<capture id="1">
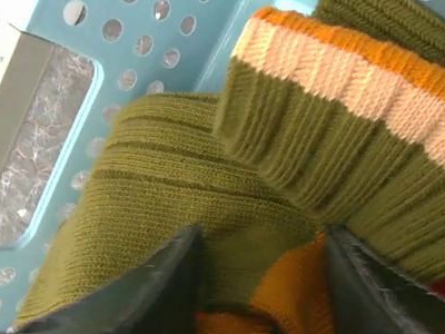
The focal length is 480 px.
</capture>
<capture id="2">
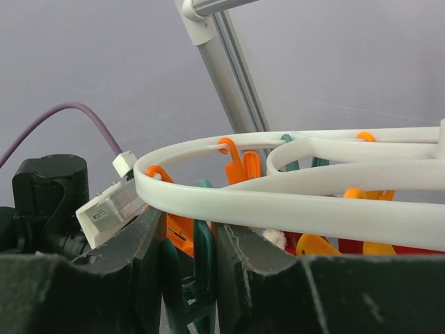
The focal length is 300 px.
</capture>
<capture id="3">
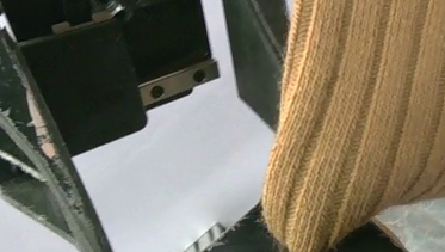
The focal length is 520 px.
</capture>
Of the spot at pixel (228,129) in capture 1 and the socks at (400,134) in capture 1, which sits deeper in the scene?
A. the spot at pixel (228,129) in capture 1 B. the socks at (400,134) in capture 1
A. the spot at pixel (228,129) in capture 1
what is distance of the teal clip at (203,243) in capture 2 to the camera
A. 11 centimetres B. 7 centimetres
A. 11 centimetres
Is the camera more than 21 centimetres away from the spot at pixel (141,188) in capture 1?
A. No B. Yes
A. No
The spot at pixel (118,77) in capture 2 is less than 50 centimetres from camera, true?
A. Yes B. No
B. No
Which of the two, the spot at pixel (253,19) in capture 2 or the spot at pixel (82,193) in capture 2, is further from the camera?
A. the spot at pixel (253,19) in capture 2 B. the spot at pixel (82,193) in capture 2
A. the spot at pixel (253,19) in capture 2
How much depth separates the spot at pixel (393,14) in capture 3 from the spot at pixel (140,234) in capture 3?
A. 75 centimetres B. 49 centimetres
A. 75 centimetres
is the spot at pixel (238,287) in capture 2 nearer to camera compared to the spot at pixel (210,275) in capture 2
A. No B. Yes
B. Yes
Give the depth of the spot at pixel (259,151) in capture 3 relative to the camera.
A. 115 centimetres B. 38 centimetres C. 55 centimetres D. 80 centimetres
D. 80 centimetres
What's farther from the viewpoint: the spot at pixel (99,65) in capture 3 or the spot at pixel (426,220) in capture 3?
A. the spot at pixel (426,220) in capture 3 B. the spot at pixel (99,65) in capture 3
A. the spot at pixel (426,220) in capture 3
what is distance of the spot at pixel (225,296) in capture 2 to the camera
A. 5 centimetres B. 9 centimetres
B. 9 centimetres
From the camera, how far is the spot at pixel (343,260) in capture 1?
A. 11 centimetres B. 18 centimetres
A. 11 centimetres
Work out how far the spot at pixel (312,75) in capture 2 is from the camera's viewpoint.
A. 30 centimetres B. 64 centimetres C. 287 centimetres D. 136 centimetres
B. 64 centimetres
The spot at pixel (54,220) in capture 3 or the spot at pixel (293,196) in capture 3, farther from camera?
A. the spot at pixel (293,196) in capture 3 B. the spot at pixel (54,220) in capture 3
B. the spot at pixel (54,220) in capture 3
